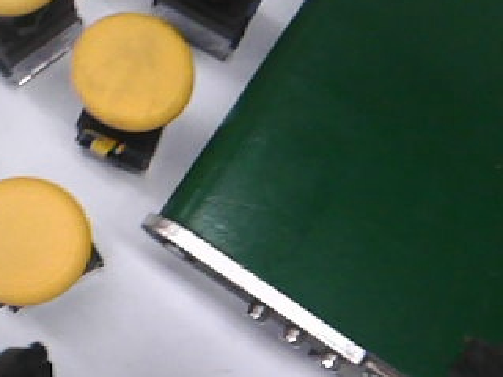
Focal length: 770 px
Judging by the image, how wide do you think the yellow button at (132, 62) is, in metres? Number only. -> 0.036
